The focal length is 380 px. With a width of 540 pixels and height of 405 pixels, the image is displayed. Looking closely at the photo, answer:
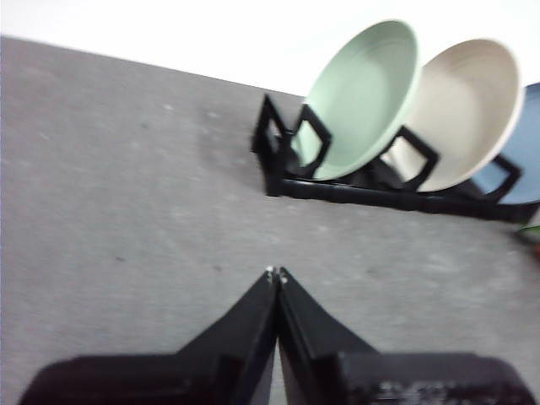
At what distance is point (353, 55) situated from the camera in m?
0.49

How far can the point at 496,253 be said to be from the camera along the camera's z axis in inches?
17.75

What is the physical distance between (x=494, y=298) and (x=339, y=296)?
0.555 feet

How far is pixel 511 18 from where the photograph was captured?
0.82 metres

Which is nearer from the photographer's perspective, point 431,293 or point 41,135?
point 431,293

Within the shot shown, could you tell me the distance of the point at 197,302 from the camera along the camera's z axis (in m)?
0.27

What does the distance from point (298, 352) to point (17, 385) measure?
0.619 ft

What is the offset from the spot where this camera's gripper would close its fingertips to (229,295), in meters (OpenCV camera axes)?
(-0.035, 0.042, 0.154)

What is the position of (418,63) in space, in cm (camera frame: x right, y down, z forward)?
(13.7, -13.5, 37.3)

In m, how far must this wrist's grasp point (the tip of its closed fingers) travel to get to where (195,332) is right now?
0.14

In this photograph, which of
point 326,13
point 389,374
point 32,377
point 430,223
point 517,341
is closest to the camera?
point 389,374

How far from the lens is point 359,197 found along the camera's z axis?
0.46 metres

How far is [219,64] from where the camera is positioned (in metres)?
0.74

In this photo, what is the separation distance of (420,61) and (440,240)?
0.20 meters

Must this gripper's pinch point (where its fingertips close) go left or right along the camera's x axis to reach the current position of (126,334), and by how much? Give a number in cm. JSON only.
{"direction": "left", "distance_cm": 9.2}

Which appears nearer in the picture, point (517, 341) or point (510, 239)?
point (517, 341)

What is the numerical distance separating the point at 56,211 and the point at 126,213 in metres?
0.05

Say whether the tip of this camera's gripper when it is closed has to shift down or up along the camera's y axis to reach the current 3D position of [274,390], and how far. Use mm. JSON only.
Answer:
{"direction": "down", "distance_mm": 88}

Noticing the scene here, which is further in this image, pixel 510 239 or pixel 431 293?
pixel 510 239

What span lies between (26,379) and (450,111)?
1.692ft

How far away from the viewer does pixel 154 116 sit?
0.52 meters

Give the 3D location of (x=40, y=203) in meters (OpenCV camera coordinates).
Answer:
(-0.193, 0.001, 0.314)

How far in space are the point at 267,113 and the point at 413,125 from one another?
0.707 feet

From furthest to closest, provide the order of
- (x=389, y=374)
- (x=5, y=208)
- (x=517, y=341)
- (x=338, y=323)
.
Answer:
1. (x=517, y=341)
2. (x=5, y=208)
3. (x=338, y=323)
4. (x=389, y=374)

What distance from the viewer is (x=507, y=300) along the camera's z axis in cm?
37.6

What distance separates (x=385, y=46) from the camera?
1.469 ft

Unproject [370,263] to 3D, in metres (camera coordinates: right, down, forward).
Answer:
(0.091, 0.058, 0.370)
